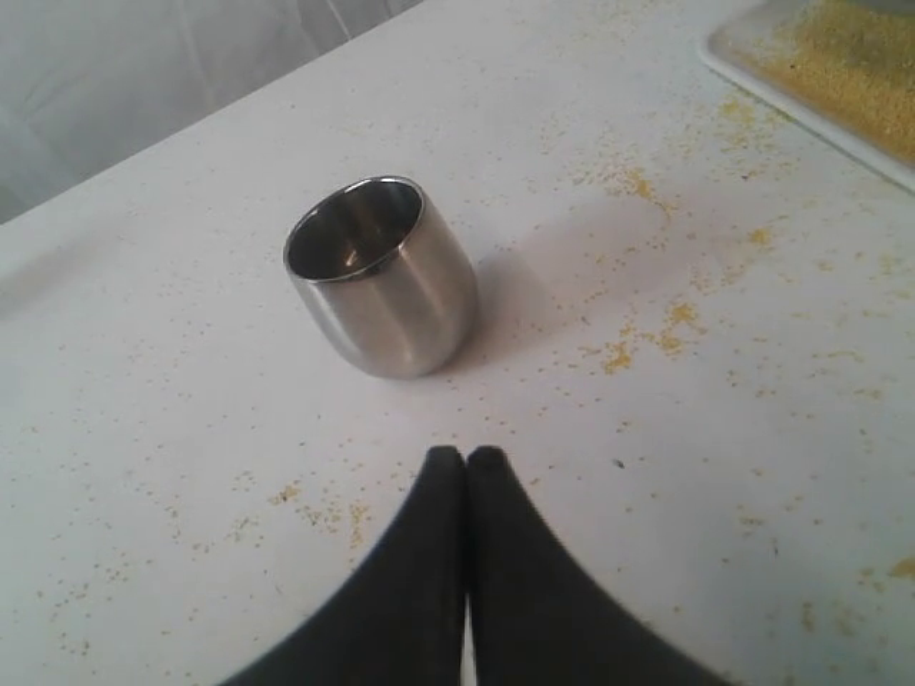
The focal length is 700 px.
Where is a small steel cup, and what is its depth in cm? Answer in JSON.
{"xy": [379, 270], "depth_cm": 27.8}
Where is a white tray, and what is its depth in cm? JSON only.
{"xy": [754, 27], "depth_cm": 43.3}
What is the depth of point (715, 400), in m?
0.27
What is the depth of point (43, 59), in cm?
68.8
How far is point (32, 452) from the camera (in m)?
0.41
